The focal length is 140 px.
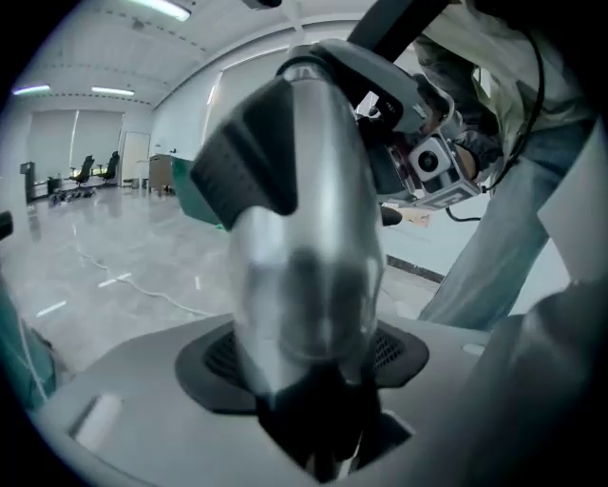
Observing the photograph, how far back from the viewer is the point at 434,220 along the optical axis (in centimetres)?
101.2

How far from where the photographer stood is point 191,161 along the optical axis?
979 mm

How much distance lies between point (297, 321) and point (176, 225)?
143.1 cm

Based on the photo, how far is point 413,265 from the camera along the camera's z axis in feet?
3.662

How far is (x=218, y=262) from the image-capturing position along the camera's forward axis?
689 millimetres

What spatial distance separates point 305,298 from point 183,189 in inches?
65.81

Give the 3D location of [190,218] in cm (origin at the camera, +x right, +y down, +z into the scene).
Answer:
(-114.0, -23.3, 121.7)

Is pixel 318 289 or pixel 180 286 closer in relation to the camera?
pixel 318 289

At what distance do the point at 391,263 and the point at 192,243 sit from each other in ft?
5.141

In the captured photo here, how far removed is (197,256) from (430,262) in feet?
6.006

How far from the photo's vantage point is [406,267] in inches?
43.68

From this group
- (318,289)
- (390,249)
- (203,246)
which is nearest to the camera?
(318,289)

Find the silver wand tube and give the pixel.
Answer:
(304, 219)

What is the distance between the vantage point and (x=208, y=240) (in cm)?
90.2

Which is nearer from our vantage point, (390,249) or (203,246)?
(203,246)

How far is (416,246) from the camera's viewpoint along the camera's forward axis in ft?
3.663

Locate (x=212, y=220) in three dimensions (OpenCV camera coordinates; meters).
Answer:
(-0.839, -0.195, 1.182)

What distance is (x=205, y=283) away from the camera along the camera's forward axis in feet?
1.732
